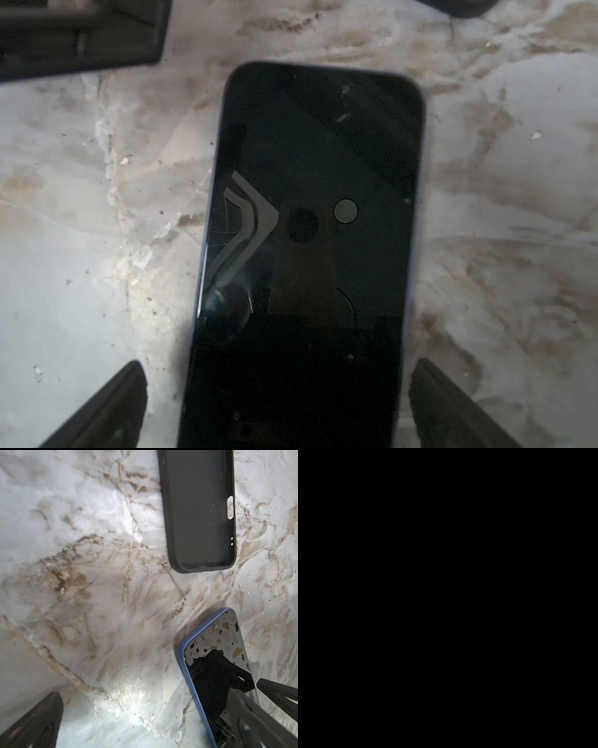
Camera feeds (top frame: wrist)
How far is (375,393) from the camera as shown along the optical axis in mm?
104

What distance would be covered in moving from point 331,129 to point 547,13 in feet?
0.308

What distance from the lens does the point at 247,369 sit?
0.344 ft

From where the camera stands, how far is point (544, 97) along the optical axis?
11.4 cm

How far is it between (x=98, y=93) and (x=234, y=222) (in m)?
0.076

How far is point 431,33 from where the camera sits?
0.115 m

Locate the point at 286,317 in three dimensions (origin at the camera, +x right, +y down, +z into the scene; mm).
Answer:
(-4, 29, 104)

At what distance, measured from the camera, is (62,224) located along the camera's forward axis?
11.3 cm

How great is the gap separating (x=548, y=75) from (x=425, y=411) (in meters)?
0.118

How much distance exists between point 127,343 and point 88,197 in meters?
0.054

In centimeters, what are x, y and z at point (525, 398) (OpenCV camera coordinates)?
(7.6, 5.5, 11.1)

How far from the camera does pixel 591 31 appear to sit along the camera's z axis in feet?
0.377

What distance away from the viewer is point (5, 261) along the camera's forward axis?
113 mm

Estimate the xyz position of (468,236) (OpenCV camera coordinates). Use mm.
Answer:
(60, 4, 113)

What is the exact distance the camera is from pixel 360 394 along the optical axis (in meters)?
0.105

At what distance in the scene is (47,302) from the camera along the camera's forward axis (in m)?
0.112

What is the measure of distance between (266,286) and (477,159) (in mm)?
87

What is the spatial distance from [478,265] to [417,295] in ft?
0.078
